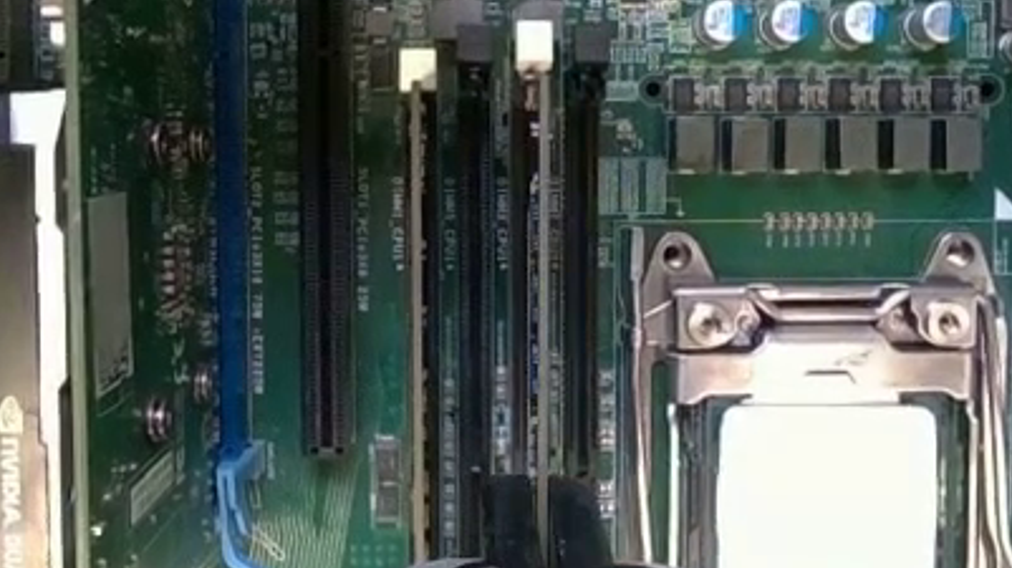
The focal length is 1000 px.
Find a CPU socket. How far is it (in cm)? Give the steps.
Location: (826, 443)
Endpoints: (632, 443), (1005, 443)
Apparent span = 1005 − 632 = 373 px
True span ≈ 7.3 cm
Depth = focal length × true span / apparent span = 1000 × 7.3 / 373 = 19.6 cm
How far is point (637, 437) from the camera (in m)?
0.193
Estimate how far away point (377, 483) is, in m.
0.196
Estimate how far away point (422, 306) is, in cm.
18.6
